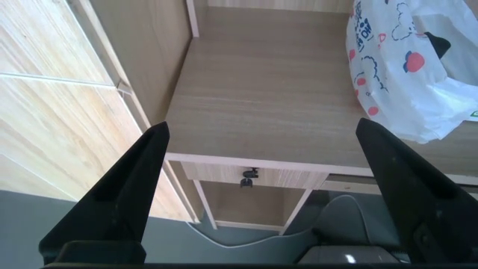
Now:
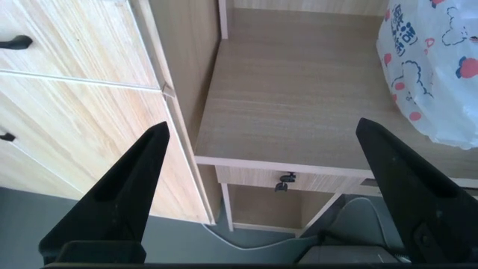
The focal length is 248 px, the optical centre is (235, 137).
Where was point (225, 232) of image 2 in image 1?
[209, 230]
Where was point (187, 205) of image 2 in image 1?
[167, 203]
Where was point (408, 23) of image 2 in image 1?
[366, 19]
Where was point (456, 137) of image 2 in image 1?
[409, 130]
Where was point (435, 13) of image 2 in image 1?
[387, 9]
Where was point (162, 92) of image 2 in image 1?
[117, 88]
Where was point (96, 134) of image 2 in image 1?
[64, 131]
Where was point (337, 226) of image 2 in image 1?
[321, 224]
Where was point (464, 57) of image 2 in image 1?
[409, 52]
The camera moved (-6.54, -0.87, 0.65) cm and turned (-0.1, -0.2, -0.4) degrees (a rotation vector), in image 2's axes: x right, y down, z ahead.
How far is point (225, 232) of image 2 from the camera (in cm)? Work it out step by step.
Same point in image 1: (209, 230)
Lens distortion: small
With the camera's turn undone = (209, 230) rotated by (0.1, 0.2, 0.4) degrees = (209, 229)
Shift in x = 209 - 225 = -16 px
Pixels from centre = 209 - 235 = -26 px
Depth = (focal length * move right - pixels from centre * move ahead) / shift = (248 * (-6.54) - (-26) * 0.65) / (-16) = (-1621.92 - (-16.9)) / (-16) = -1605.02 / (-16) = 100.3 cm
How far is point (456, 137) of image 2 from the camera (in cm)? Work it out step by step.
Same point in image 1: (409, 130)
Lens distortion: too large to triangulate
Depth ≈ 36.5 cm
